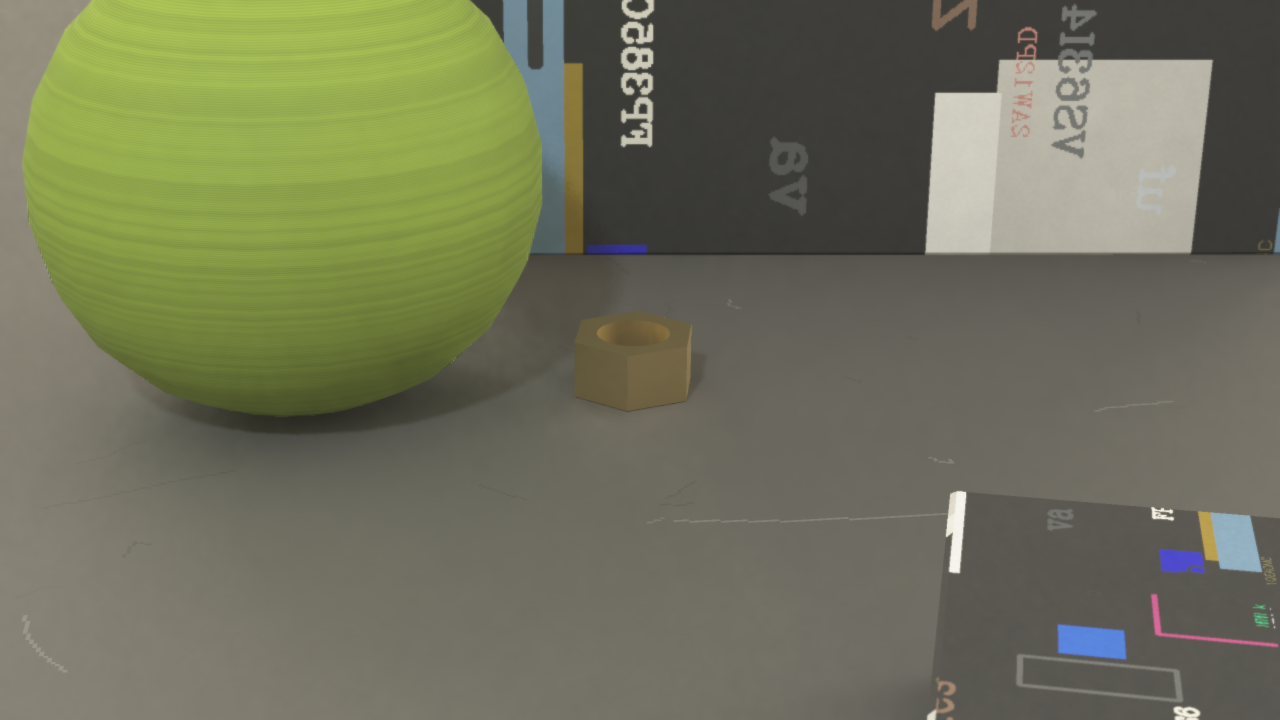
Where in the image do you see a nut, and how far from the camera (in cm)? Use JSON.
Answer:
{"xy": [632, 361], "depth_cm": 34.1}

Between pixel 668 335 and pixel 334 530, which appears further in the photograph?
pixel 668 335

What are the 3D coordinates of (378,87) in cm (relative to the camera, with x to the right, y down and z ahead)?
(-3.9, -4.0, 30.3)

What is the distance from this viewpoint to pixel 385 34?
307mm

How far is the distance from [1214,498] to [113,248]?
0.564 ft

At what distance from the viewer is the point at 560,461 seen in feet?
1.068

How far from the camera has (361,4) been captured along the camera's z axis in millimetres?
308

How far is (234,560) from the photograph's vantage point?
0.960 ft

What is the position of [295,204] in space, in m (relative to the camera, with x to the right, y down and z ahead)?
(-0.050, -0.023, 0.298)

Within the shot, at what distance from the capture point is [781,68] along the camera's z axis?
40.8 centimetres

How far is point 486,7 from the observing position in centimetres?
40.2

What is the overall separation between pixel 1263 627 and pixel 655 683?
0.256 feet

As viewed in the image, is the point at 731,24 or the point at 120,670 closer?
the point at 120,670

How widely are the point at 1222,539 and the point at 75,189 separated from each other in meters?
0.174

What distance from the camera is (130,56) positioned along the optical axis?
0.304 metres

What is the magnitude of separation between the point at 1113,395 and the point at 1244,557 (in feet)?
0.388

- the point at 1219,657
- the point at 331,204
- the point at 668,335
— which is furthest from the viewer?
the point at 668,335

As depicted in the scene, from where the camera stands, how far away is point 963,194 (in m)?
0.418
